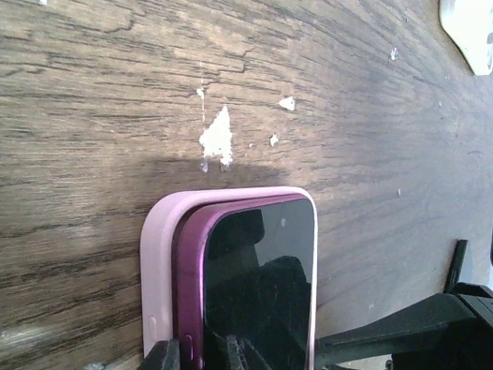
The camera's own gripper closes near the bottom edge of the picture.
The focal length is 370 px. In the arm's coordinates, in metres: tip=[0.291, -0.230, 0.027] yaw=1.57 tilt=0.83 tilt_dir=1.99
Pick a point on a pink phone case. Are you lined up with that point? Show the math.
Pink phone case: pixel (194, 234)
Going straight down, the gripper lands at: (203, 361)
Gap right in the picture ~ -0.004 m
Gap up in the picture ~ 0.033 m
Picture right, in the arm's axes = (cos(yaw), sin(yaw)) = (cos(1.57), sin(1.57)) = (0.001, 1.000)
Picture up, in the arm's axes = (-sin(yaw), cos(yaw)) = (-1.000, 0.001)
Move = gap right * picture right + gap up * picture up = -0.004 * (0.001, 1.000) + 0.033 * (-1.000, 0.001) = (-0.033, -0.004) m
Goal = tip + move = (0.291, -0.230) + (-0.033, -0.004) = (0.258, -0.234) m
Length of the move = sqrt((-0.033)**2 + (-0.004)**2) = 0.033 m
Lined up (within 0.02 m)? 0.033 >= 0.02, so no
